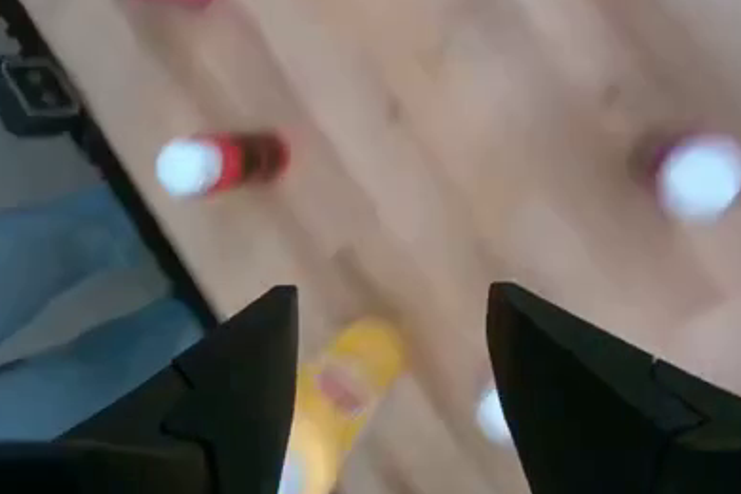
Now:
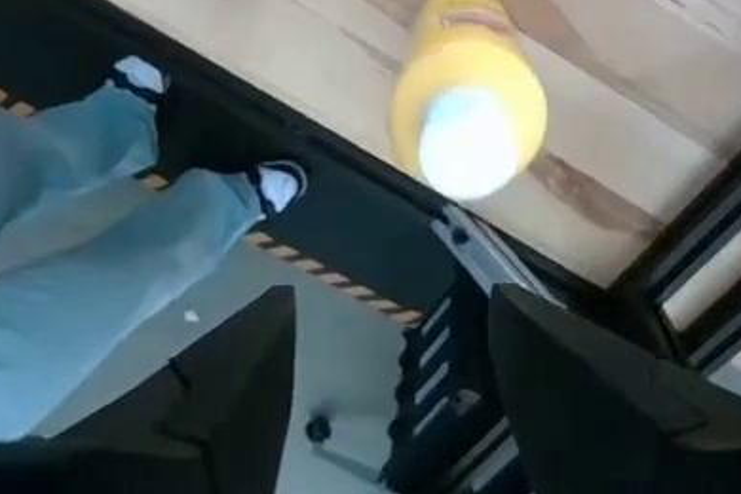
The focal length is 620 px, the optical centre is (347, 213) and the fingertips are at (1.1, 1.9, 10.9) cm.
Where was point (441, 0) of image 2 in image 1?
[351, 335]
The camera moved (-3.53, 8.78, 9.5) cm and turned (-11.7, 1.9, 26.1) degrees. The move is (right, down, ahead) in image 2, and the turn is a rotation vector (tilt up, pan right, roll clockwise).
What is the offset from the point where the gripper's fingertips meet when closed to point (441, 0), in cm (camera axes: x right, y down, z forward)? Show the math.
Match in image 1: (351, 335)
Lens distortion: small
Corrected for the turn = (351, 335) rotated by (11.7, -1.9, -26.1) degrees = (355, 202)
Shift in y = 202 - 0 = 202 px
Pixels from centre = 202 - 213 = -11 px
Depth = (focal length * move down - pixels from centre * move ahead) / shift = (620 * 8.78 - (-11) * 9.5) / 202 = (5443.6 - (-104.5)) / 202 = 5548.1 / 202 = 27.5 cm
Right of the camera = (x - centre x) * depth / focal length = (441 - 347) * 27.5 / 620 = 4.2 cm
Down from the camera = (y - centre y) * depth / focal length = (0 - 213) * 27.5 / 620 = -9.4 cm
Offset = (right, down, depth) - fingertips = (4.2, -9.4, 27.5) - (1.1, 1.9, 10.9) = (3.1, -11.3, 16.6) cm
Would closing now pinch that exact spot? no
